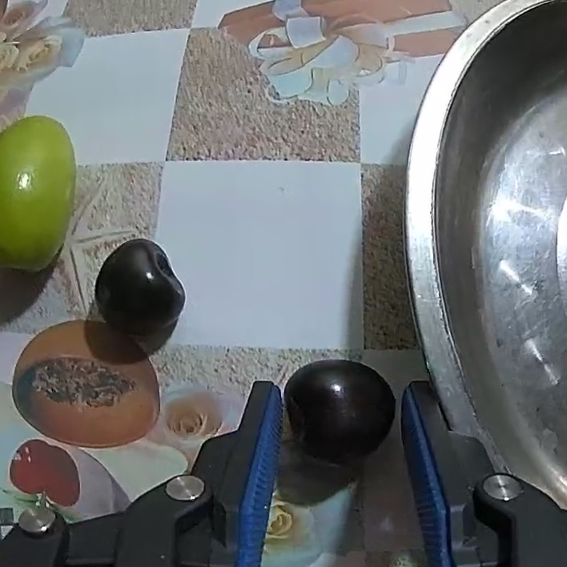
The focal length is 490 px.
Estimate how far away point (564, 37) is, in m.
0.157
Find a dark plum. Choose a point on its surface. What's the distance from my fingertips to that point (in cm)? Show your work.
Where the fingertips would meet: at (341, 405), depth ≈ 12.9 cm
Dark plum: at (338, 409), depth ≈ 11.6 cm
Ahead = object depth − fingertip depth = 11.6 − 12.9 = -1.3 cm
Right of the fingertips ≈ -0.1 cm
Down from the fingertips ≈ -0.3 cm
Distance = √(ahead² + right² + down²) = √((-1.3)² + (-0.1)² + (-0.3)²) = 1.3 cm
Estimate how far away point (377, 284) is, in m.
0.149
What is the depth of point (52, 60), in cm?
16.5
